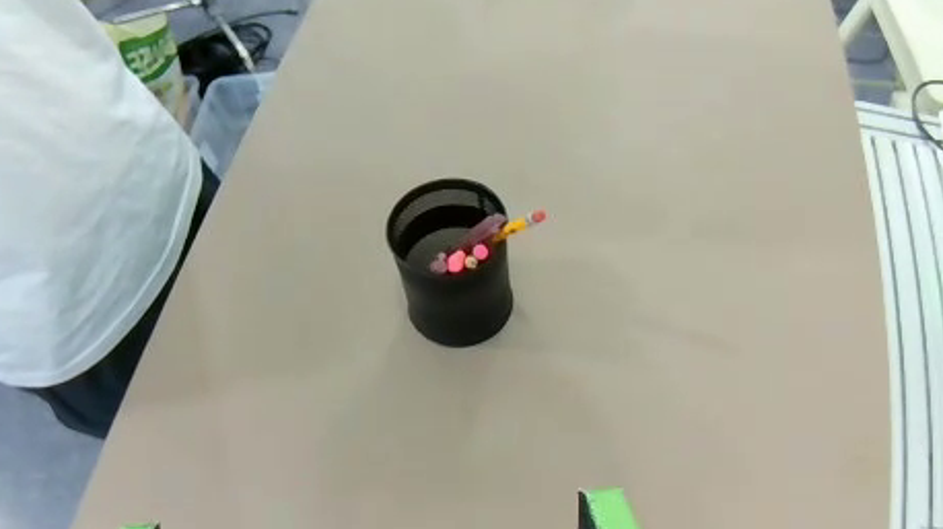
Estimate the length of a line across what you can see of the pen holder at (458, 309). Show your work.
Physical size ≈ 12.1 cm
Edge pixels: (443, 179), (455, 344)
Apparent size = sqrt((455 - 443)^2 + (344 - 179)^2) = 165 px
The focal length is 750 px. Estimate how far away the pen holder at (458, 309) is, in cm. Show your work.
Distance = focal length * physical size / apparent size = 750 * 12.1 / 165 = 55.0 cm
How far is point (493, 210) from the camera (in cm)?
51.7
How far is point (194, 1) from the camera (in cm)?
224.0
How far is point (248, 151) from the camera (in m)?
0.717
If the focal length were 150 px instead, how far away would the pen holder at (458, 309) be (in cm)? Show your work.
Distance = focal length * physical size / apparent size = 150 * 12.1 / 165 = 11.0 cm
